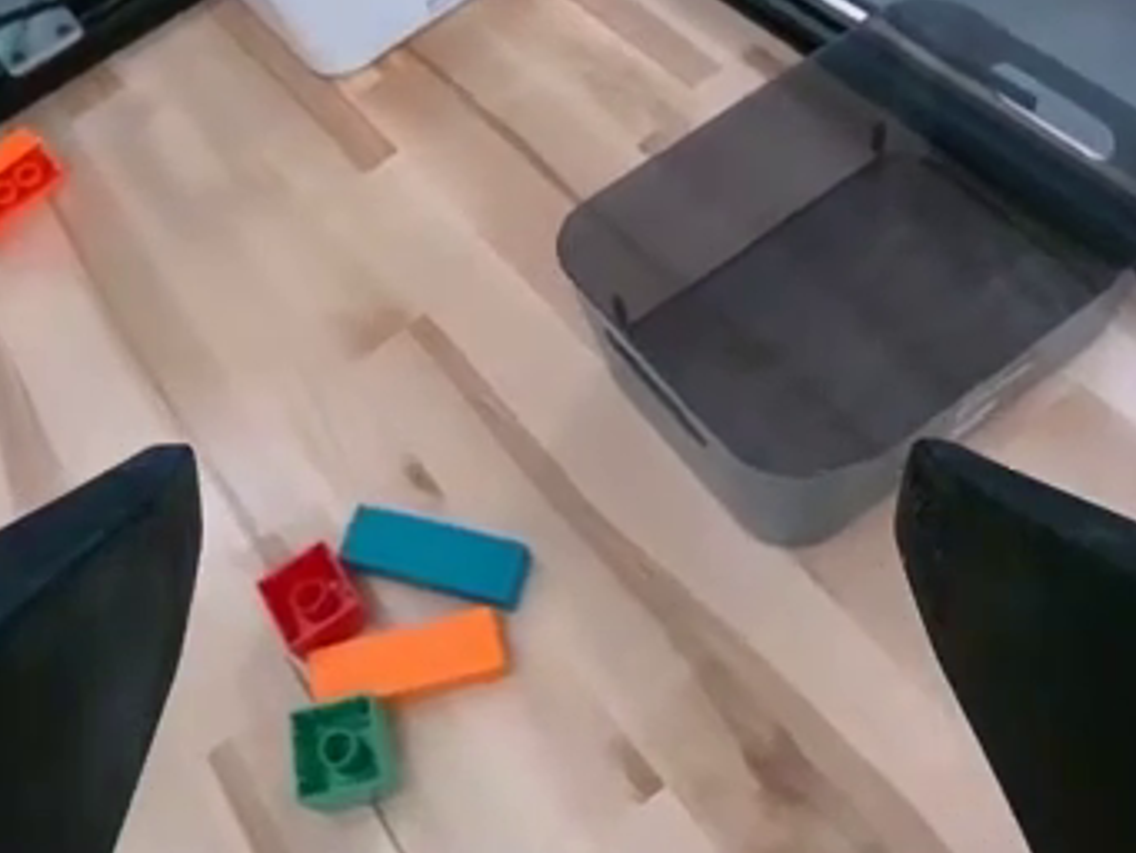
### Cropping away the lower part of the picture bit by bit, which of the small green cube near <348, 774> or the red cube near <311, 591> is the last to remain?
the red cube

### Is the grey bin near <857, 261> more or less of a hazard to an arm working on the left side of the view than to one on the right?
less

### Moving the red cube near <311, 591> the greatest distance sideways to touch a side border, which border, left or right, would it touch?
right

